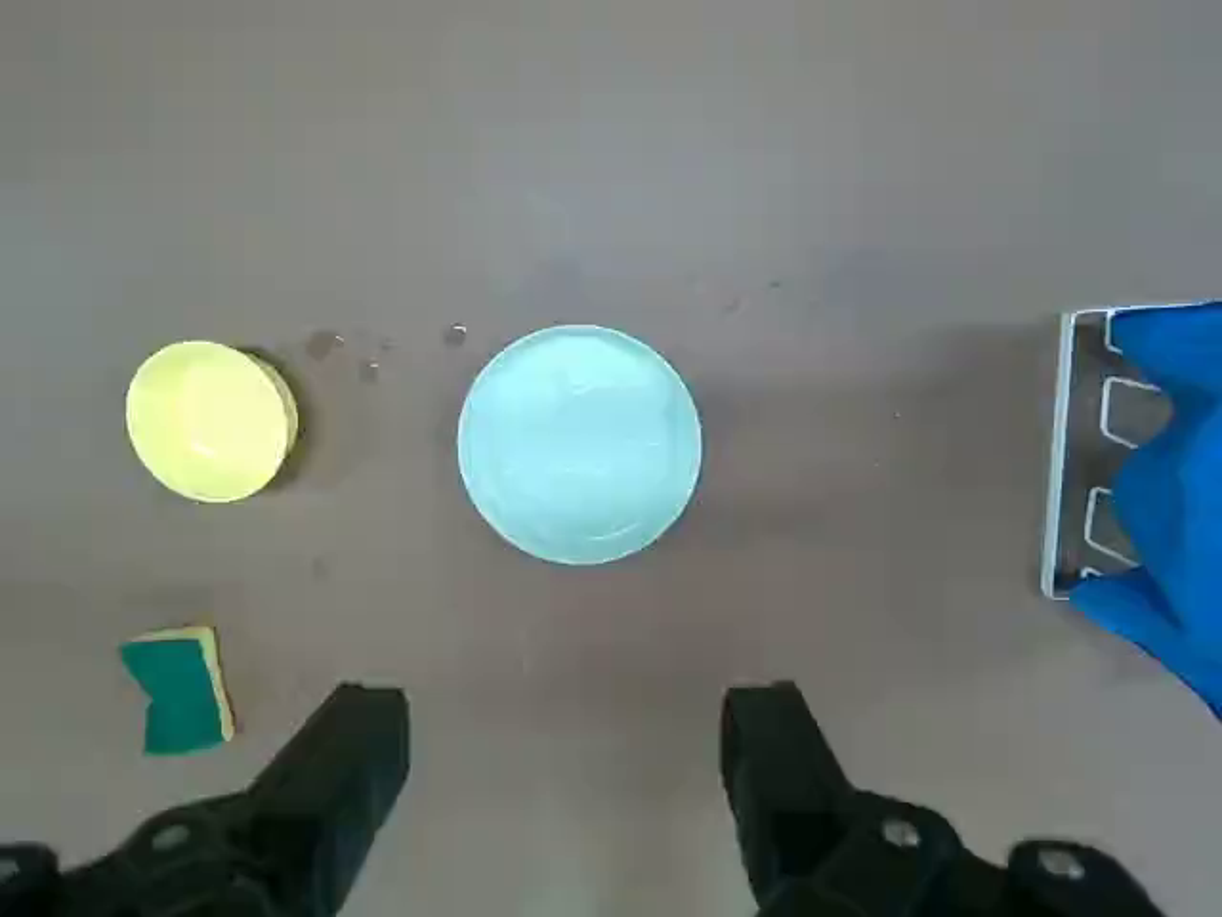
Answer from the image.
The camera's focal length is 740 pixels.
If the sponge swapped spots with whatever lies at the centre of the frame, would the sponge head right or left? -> right
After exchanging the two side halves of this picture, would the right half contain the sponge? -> yes
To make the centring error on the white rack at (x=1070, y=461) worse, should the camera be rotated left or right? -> left
